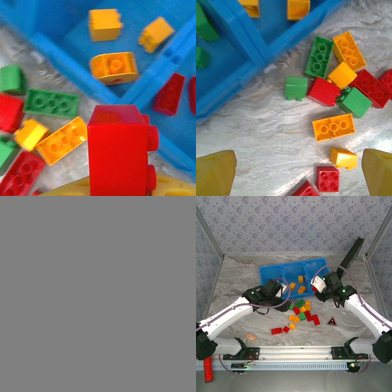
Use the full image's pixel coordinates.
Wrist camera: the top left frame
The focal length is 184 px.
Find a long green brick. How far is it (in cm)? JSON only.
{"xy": [50, 102], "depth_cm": 24.3}
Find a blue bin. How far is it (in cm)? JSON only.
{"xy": [181, 59], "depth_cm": 18.8}
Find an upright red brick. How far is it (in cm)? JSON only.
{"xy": [117, 155], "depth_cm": 6.0}
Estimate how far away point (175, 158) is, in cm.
23.2
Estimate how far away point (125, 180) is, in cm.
6.2
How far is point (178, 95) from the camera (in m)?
0.276
